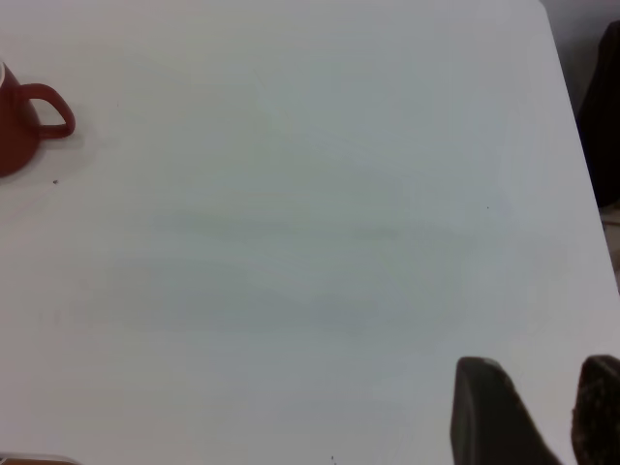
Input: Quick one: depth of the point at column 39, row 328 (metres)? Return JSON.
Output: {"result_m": 0.473}
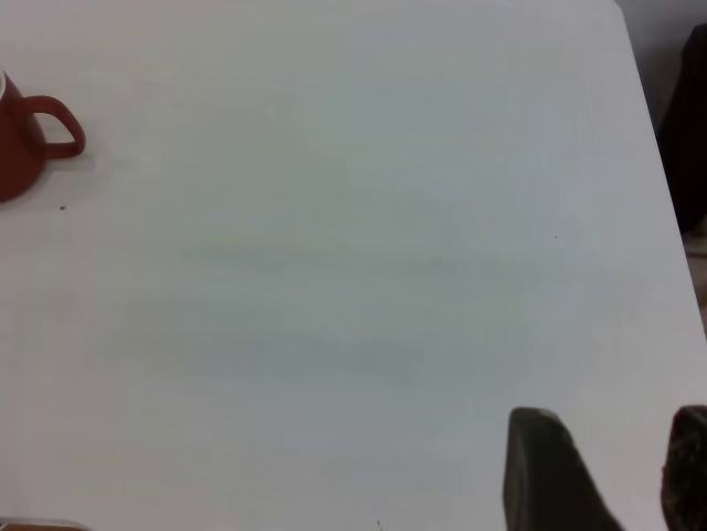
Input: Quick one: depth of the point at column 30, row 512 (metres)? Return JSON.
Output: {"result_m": 0.429}
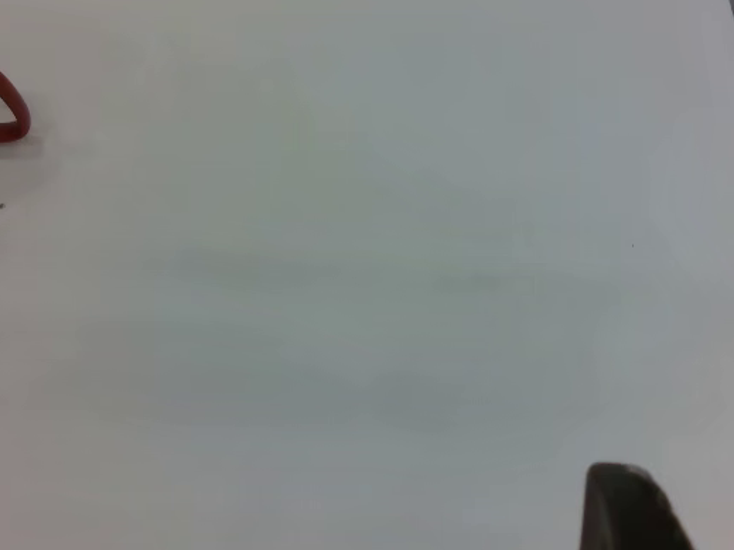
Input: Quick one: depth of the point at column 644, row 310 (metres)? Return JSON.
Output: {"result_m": 0.529}
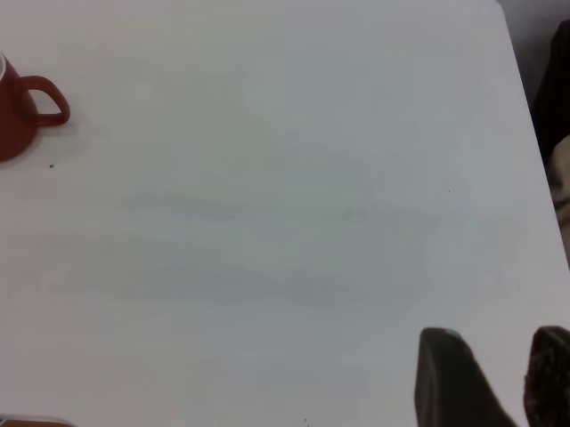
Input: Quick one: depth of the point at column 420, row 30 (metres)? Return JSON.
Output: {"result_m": 0.669}
